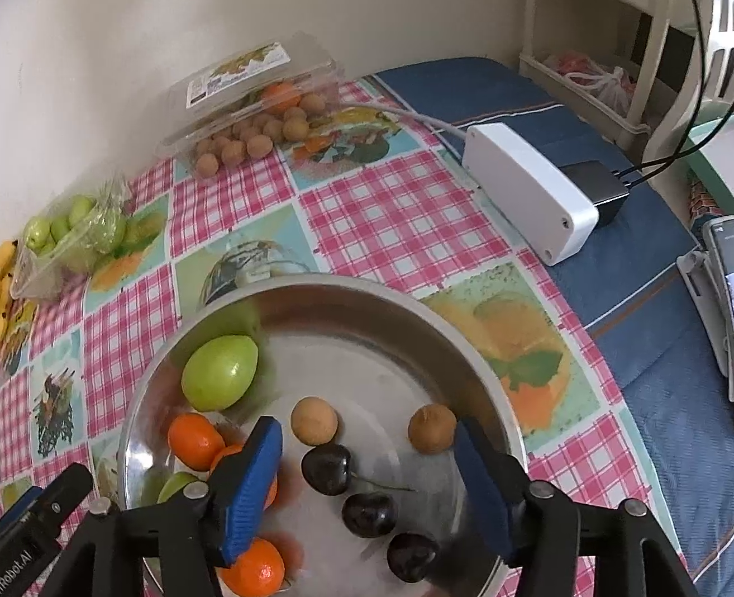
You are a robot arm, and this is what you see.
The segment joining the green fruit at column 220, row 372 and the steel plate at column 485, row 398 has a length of 144 millimetres.
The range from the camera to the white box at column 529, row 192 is 206 millimetres.
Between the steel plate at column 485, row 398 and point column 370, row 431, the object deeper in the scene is point column 370, row 431.
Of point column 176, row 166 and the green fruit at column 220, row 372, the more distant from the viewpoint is point column 176, row 166.
